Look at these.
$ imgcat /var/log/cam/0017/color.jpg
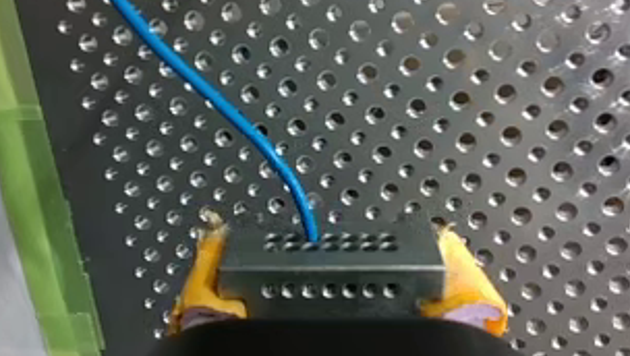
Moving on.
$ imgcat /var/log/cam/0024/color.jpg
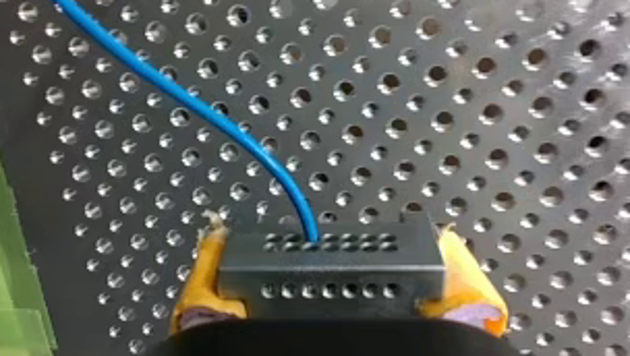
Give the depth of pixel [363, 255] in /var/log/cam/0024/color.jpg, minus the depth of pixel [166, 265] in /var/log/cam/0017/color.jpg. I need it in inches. -9.4
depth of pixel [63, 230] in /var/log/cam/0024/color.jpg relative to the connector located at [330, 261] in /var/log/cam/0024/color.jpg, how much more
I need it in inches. 8.4
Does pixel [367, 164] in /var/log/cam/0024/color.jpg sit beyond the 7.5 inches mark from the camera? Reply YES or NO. YES
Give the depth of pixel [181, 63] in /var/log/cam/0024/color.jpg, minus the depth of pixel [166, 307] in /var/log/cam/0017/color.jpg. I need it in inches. -3.1
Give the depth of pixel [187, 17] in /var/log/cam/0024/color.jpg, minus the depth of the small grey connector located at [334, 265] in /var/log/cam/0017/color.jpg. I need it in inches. 6.5
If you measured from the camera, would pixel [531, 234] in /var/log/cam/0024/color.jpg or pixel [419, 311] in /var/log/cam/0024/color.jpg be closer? pixel [419, 311] in /var/log/cam/0024/color.jpg
